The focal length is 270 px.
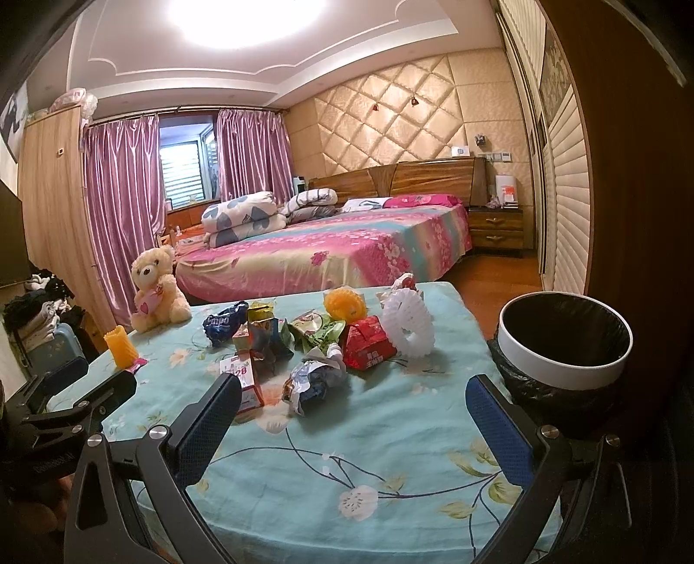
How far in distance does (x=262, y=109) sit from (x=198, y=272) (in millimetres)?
2446

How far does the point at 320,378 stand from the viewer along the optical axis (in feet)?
0.844

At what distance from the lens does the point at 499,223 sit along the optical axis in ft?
5.968

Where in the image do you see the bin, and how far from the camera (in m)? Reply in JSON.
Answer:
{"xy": [564, 347], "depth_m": 0.295}

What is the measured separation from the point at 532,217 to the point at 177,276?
2818mm

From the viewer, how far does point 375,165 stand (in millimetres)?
2490

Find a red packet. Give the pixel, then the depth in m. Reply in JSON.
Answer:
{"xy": [369, 343], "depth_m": 0.288}

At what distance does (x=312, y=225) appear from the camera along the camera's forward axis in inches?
63.98

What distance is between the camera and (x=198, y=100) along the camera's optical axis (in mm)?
1839

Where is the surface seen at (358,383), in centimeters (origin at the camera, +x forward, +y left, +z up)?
(26.4, -0.8, -8.5)

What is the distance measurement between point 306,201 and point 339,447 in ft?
6.856

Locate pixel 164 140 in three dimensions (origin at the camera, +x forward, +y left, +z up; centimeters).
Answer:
(210.9, 213.5, 183.1)

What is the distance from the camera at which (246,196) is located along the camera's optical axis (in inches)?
64.44

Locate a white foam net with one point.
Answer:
(410, 326)

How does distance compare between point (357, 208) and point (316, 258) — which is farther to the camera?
point (357, 208)

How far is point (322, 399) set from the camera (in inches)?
9.87

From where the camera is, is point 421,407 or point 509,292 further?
point 509,292

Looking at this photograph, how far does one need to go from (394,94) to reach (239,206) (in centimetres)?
188.9

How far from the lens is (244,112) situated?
7.651ft

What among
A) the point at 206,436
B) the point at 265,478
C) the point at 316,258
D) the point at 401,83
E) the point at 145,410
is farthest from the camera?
the point at 401,83
